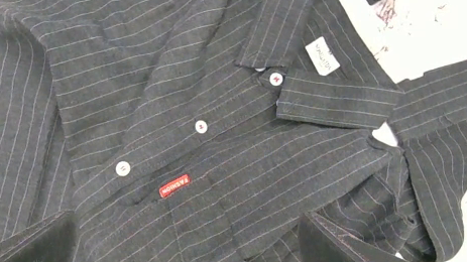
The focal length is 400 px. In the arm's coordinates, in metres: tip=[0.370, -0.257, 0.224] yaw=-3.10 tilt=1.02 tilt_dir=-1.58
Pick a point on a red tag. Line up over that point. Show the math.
Red tag: at (181, 181)
Going straight down, the gripper lands at: (177, 224)
Offset right in the image ≈ 0.002 m
Offset up in the image ≈ 0.032 m
Image right, in the arm's axes = (cos(yaw), sin(yaw)) = (cos(-3.10), sin(-3.10)) = (-0.999, -0.042)
Image up, in the arm's axes = (-sin(yaw), cos(yaw)) = (0.042, -0.999)
Move = offset right * image right + offset up * image up = 0.002 * (-0.999, -0.042) + 0.032 * (0.042, -0.999) = (-0.001, -0.032) m
Goal = tip + move = (0.370, -0.257) + (-0.001, -0.032) = (0.369, -0.289) m
Distance to move = sqrt((-0.001)^2 + (-0.032)^2) = 0.032 m
Lined up before the move (within 0.02 m)? 0.032 >= 0.02, so no
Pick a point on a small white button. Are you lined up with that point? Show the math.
Small white button: at (122, 166)
Going straight down, the gripper lands at: (177, 224)
Offset right in the image ≈ -0.044 m
Offset up in the image ≈ 0.047 m
Image right, in the arm's axes = (cos(yaw), sin(yaw)) = (cos(-3.10), sin(-3.10)) = (-0.999, -0.042)
Image up, in the arm's axes = (-sin(yaw), cos(yaw)) = (0.042, -0.999)
Move = offset right * image right + offset up * image up = -0.044 * (-0.999, -0.042) + 0.047 * (0.042, -0.999) = (0.046, -0.045) m
Goal = tip + move = (0.370, -0.257) + (0.046, -0.045) = (0.416, -0.302) m
Distance to move = sqrt(0.046^2 + (-0.045)^2) = 0.064 m
Lined up (within 0.02 m)? 0.064 >= 0.02, so no
